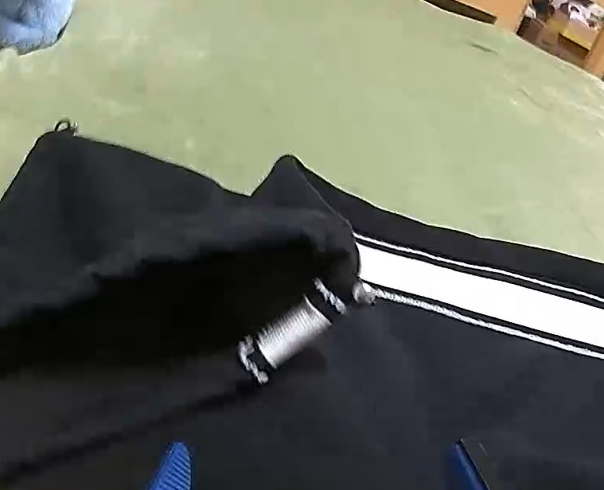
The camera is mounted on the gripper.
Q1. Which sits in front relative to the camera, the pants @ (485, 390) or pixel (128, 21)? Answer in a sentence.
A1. In the comparison between the pants @ (485, 390) and pixel (128, 21), the closer to the camera is the pants @ (485, 390).

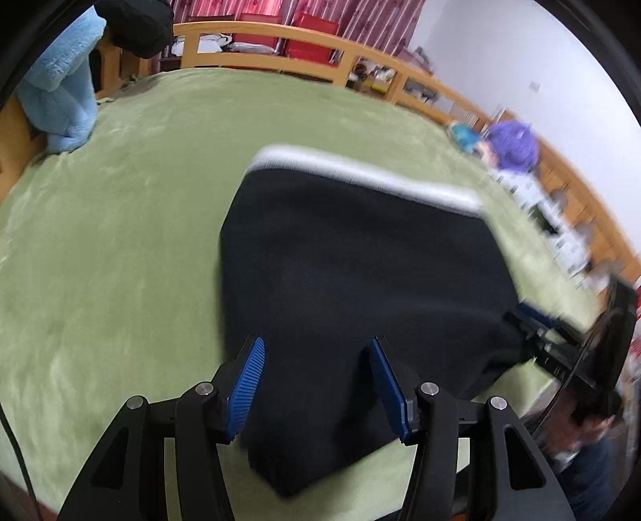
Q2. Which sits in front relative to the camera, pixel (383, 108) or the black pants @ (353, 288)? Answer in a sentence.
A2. In the comparison between pixel (383, 108) and the black pants @ (353, 288), the closer to the camera is the black pants @ (353, 288).

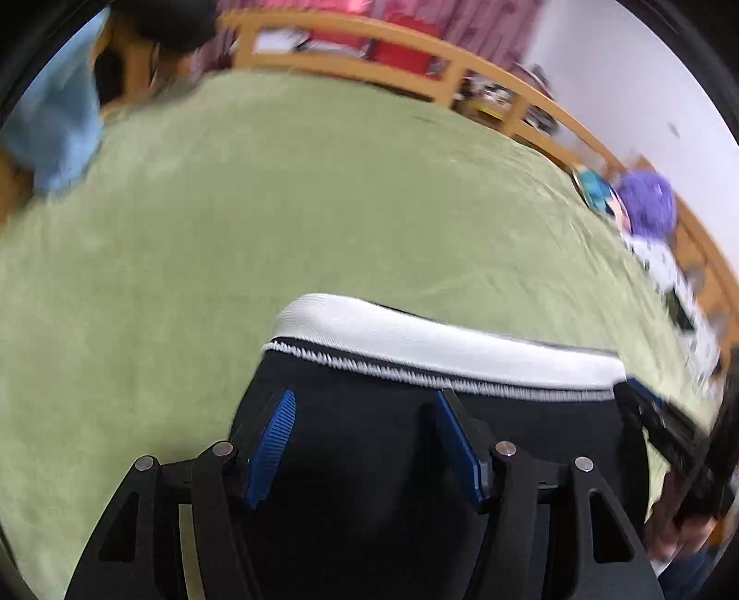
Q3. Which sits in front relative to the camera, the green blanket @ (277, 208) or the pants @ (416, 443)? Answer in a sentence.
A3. In the comparison between the green blanket @ (277, 208) and the pants @ (416, 443), the closer to the camera is the pants.

